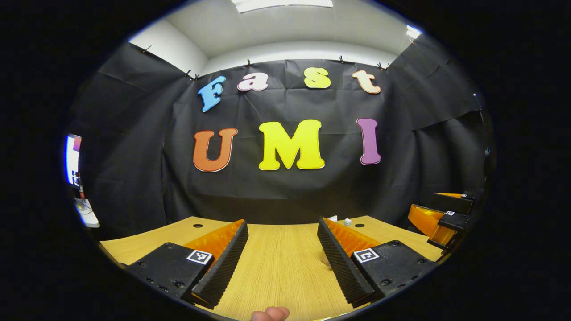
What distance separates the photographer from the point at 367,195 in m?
0.543
